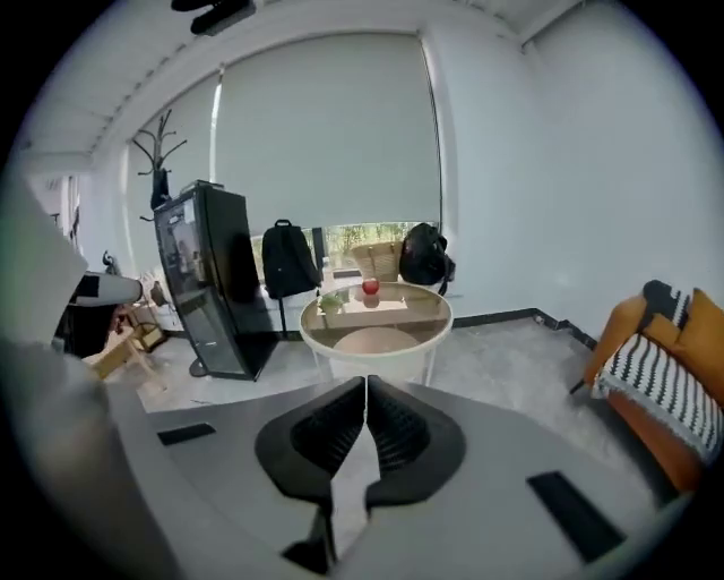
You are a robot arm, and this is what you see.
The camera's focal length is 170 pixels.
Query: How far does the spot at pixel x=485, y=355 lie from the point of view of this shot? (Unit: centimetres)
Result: approx. 97.7 centimetres
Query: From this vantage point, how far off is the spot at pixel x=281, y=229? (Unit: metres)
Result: approx. 1.056 metres
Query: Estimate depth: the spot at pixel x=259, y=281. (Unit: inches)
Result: approx. 43.5 inches
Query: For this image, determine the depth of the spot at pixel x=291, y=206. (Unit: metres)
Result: approx. 1.106 metres
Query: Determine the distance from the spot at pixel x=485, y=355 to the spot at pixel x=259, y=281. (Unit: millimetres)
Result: approx. 1650 millimetres
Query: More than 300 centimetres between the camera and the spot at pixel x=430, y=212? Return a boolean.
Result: false
